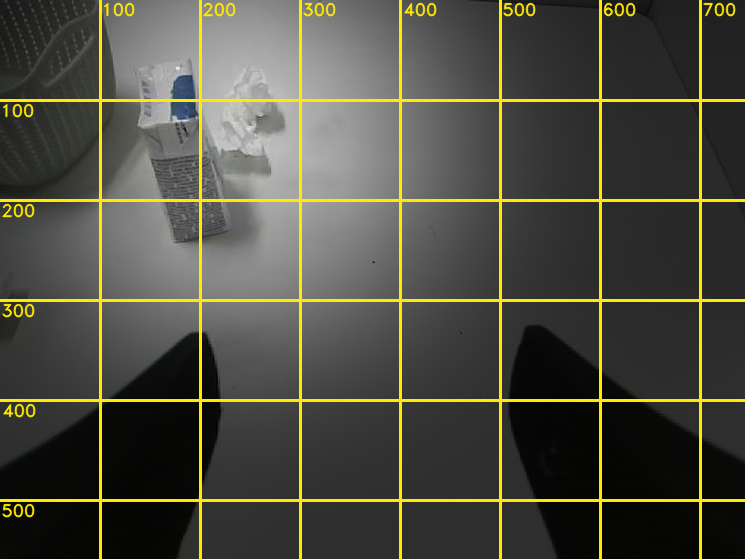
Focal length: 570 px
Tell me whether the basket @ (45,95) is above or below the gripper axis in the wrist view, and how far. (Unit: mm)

up: 17 millimeters

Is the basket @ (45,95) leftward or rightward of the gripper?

left

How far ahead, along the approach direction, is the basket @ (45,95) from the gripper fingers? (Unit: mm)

roughly 276 millimeters

